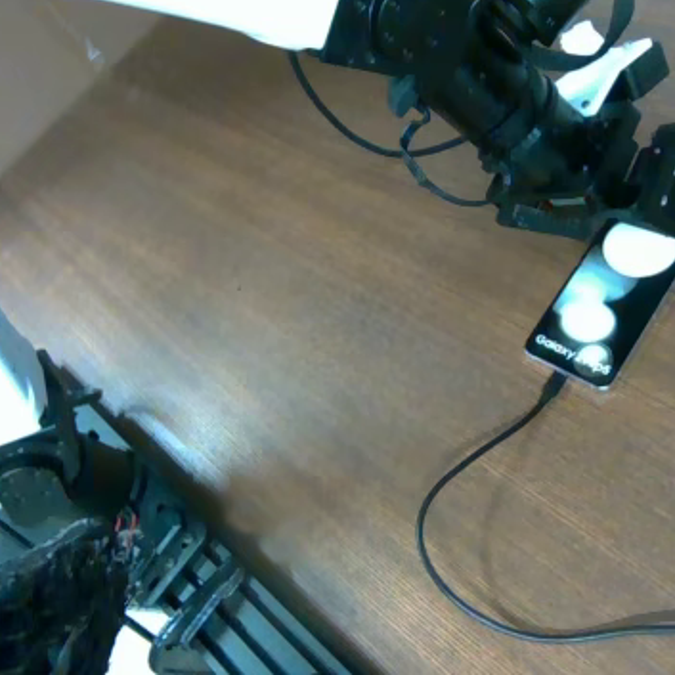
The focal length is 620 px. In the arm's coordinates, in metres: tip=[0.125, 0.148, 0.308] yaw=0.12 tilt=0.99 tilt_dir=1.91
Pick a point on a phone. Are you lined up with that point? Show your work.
Phone: at (597, 318)
Spot straight below the gripper: (591, 653)
Offset right in the image ≈ 0.030 m
Offset up in the image ≈ 0.220 m
Image right, in the arm's axes = (cos(yaw), sin(yaw)) = (cos(0.12), sin(0.12)) = (0.993, 0.120)
Image up, in the arm's axes = (-sin(yaw), cos(yaw)) = (-0.120, 0.993)
Move = offset right * image right + offset up * image up = 0.030 * (0.993, 0.120) + 0.220 * (-0.120, 0.993) = (0.003, 0.222) m
New position = tip + move = (0.125, 0.148) + (0.003, 0.222) = (0.128, 0.370) m
Length of the move = sqrt(0.003^2 + 0.222^2) = 0.222 m
Lined up (within 0.02 m)? 0.222 >= 0.02, so no
